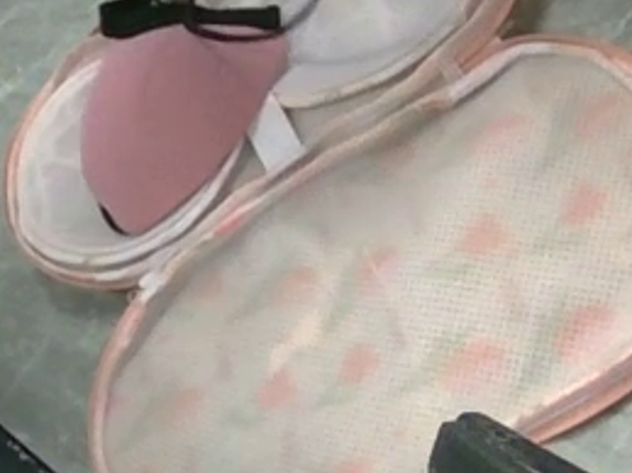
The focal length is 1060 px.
Estimate the distance between the camera and pixel (237, 230). Round it.
0.55 meters or so.
I want to know how far pixel (189, 242) is from the camera. Round it.
Looks like 0.55 meters.
Pixel (189, 242) from pixel (418, 64), distance? Round it.
approx 0.15 meters
does pixel (254, 154) sit closer to the lens than pixel (628, 388) does
Reply YES or NO.
NO
Let me check the distance from pixel (303, 210) to pixel (237, 230). Round it.
I get 0.04 meters.
Depth estimate for pixel (418, 64), please. Round it.
It's 0.54 meters away.
